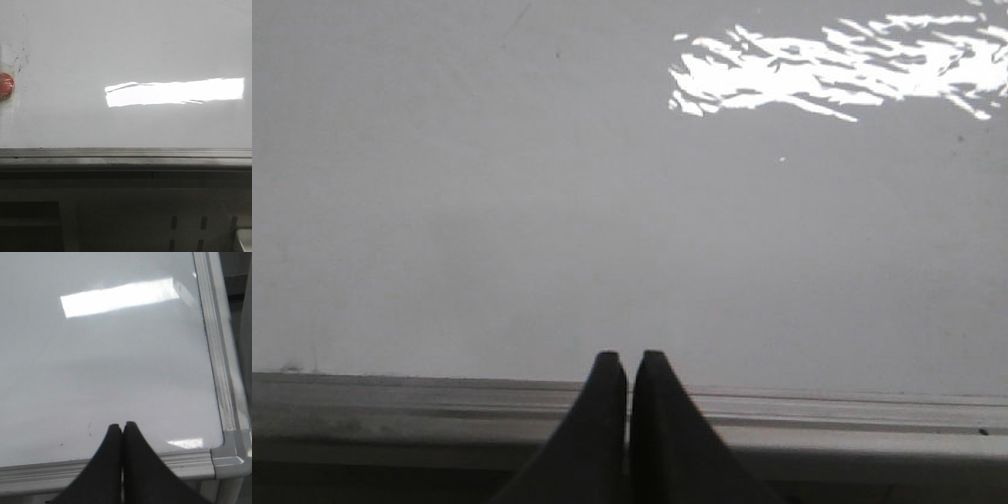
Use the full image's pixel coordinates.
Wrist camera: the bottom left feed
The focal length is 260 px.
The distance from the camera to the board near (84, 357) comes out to 20.7 cm.
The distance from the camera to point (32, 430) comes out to 19.8 cm.
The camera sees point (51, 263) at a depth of 21.9 cm.
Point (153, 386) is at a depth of 20.1 cm.
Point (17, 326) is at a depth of 21.3 cm.
